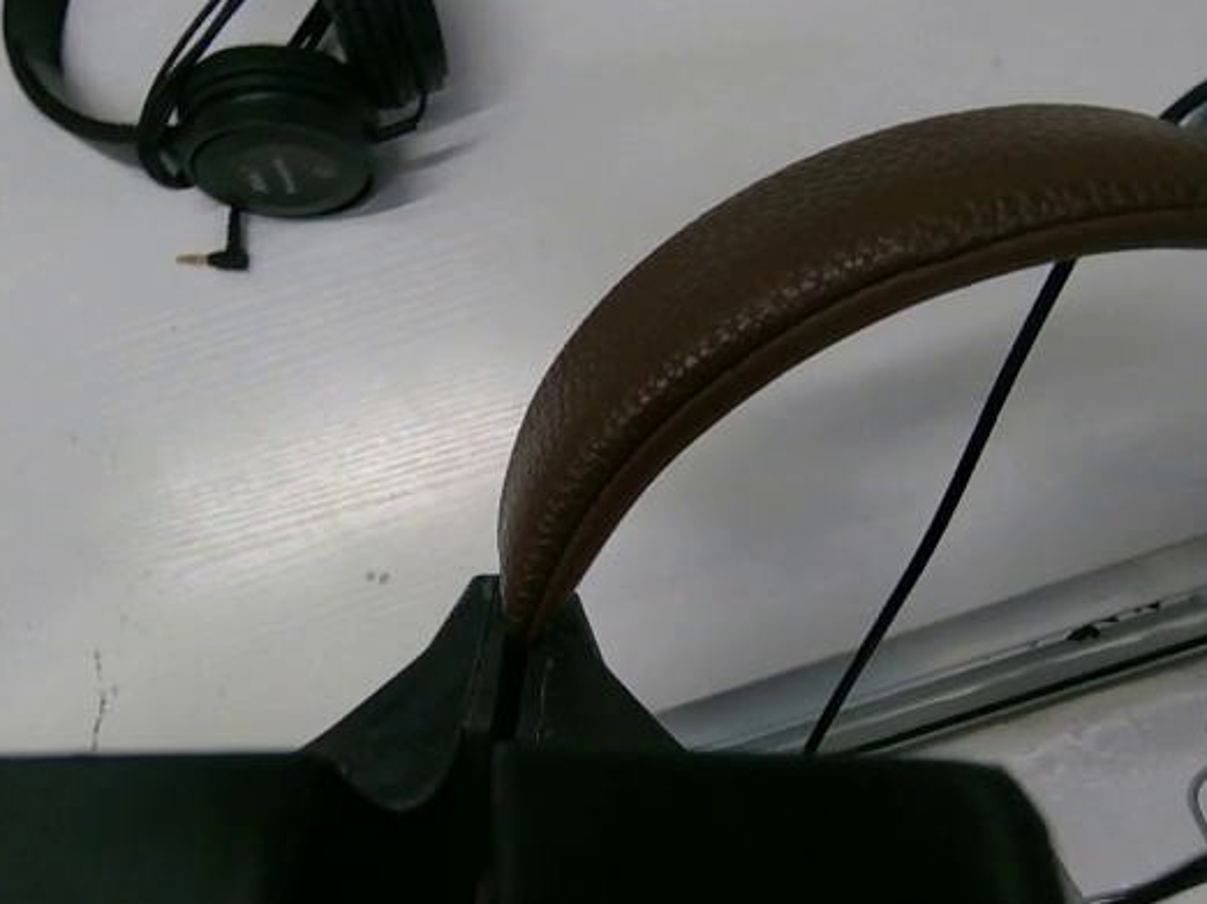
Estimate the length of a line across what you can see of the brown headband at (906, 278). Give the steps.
True size ~ 8.7 cm
Edges: (508, 480), (1195, 132)
Apparent size = sqrt((1195 - 508)**2 + (480 - 132)**2) = 770 px
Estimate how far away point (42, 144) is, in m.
0.353
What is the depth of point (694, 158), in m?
0.344
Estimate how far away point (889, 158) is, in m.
0.099
